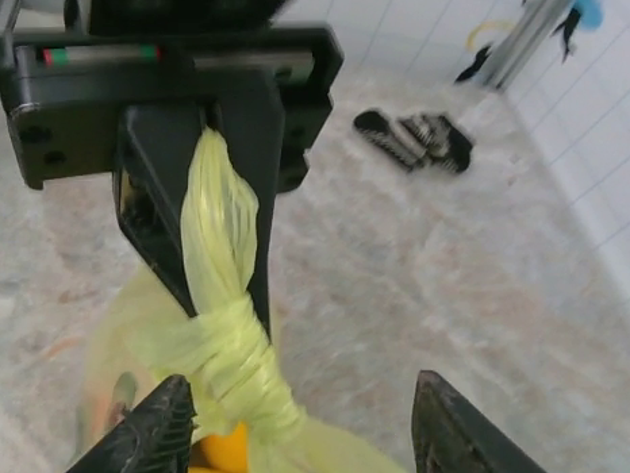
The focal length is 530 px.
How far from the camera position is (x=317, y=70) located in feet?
0.571

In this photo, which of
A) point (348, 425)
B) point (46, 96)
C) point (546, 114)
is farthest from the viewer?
point (546, 114)

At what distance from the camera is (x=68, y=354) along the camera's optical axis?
400 mm

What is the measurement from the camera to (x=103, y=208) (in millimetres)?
486

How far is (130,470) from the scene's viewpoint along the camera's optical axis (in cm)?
6.4

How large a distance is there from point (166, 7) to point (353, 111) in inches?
23.84

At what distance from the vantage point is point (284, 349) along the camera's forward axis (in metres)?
0.465

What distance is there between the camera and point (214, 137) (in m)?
0.142

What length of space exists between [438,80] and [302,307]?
0.494 m

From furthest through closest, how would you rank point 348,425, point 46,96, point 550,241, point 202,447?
point 550,241 → point 348,425 → point 202,447 → point 46,96

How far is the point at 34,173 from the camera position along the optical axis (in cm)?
15.5

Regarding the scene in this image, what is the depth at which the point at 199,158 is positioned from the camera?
0.453ft

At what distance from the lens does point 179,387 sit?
8.7cm

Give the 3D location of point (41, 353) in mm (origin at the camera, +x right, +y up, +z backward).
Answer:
(-207, -88, -394)

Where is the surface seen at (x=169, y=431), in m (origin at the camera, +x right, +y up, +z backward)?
(-0.022, -0.029, -0.080)

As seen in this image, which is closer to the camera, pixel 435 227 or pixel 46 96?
pixel 46 96

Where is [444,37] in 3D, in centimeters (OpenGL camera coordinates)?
(20.3, 31.5, -82.6)

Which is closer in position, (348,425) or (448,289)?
(348,425)

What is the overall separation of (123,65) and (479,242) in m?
0.548

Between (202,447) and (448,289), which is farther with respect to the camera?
(448,289)

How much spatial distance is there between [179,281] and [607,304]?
61.4cm

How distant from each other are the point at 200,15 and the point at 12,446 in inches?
13.80

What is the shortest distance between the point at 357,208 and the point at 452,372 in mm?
198
